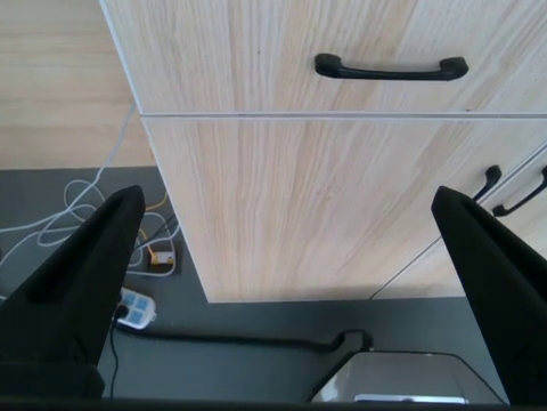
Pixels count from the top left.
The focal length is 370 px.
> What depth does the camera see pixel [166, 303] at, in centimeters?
101.4
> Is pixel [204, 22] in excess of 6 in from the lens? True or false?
True.
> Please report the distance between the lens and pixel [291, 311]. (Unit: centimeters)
103.2
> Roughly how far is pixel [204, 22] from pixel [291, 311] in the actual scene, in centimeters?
86.2
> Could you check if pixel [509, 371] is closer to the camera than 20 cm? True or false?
True.
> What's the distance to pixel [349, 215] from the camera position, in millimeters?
584
